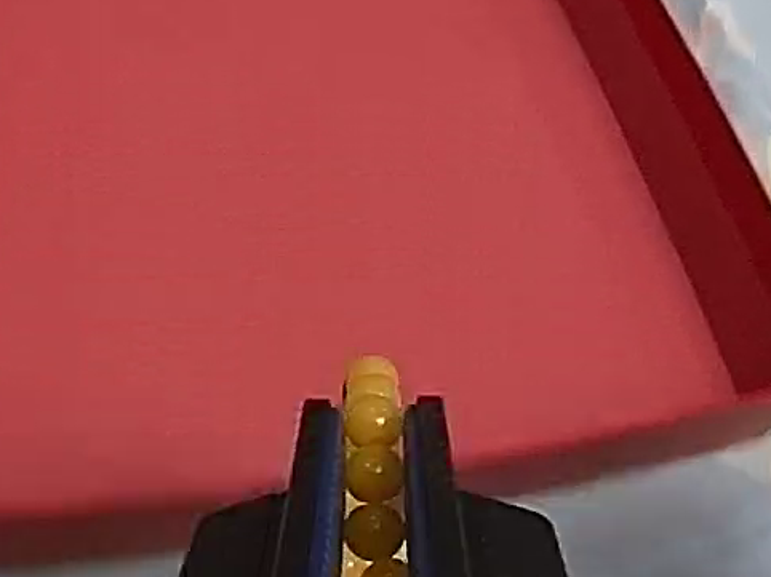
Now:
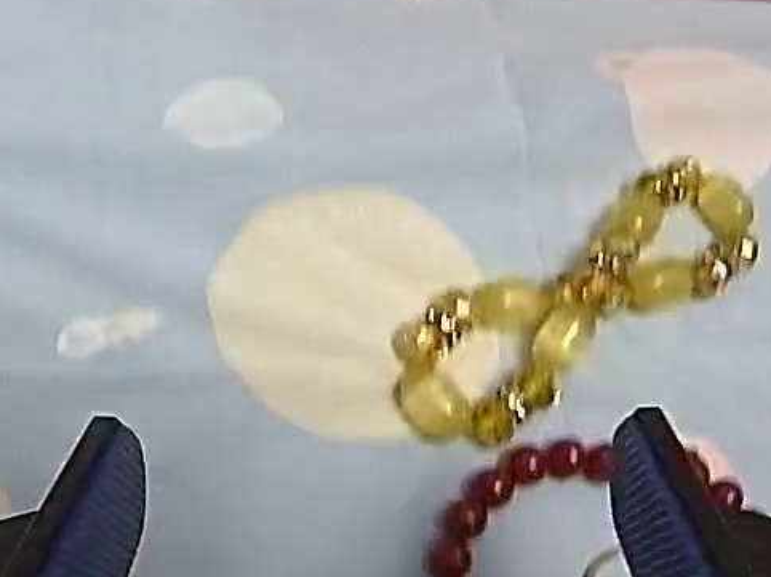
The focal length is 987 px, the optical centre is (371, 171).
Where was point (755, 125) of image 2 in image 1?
out of view
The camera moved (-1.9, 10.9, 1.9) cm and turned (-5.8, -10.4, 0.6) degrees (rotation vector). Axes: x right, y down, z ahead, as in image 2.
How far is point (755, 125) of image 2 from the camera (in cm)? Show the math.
Match in image 1: out of view, so can't triangulate
Depth ≈ 21.4 cm
